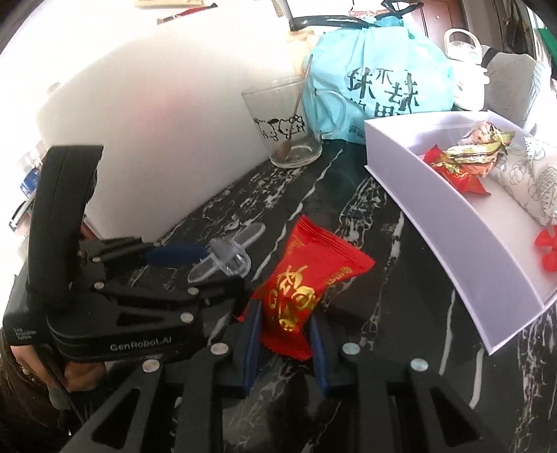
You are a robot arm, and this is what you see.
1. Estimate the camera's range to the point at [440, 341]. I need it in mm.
101
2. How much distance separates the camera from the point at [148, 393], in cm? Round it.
5
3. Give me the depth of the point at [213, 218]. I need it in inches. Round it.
10
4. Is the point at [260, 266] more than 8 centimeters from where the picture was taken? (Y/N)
Y
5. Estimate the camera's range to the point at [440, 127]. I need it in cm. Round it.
21
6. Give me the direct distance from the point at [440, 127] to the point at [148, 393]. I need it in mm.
334
